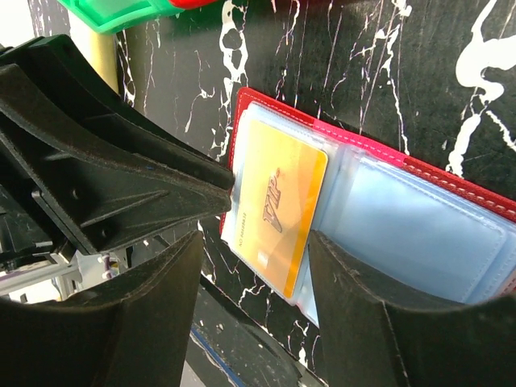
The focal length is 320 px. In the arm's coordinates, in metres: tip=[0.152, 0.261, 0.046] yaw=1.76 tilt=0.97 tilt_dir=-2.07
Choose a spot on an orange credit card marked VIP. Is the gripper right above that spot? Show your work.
Orange credit card marked VIP: at (278, 197)
Spot straight below the gripper: (285, 227)
Error right in the image: about -0.006 m
Error up in the image: about 0.014 m
Image right, in the arm's axes = (cos(yaw), sin(yaw)) = (cos(1.76), sin(1.76)) = (-0.188, 0.982)
Image up, in the arm's axes = (-sin(yaw), cos(yaw)) = (-0.982, -0.188)
Move = error right * image right + error up * image up = -0.006 * (-0.188, 0.982) + 0.014 * (-0.982, -0.188) = (-0.013, -0.009) m
New position = tip + move = (0.152, 0.261) + (-0.013, -0.009) = (0.139, 0.252) m
Length of the move = sqrt((-0.013)^2 + (-0.009)^2) = 0.016 m
Lined up (within 0.02 m)? 0.016 < 0.02, so yes
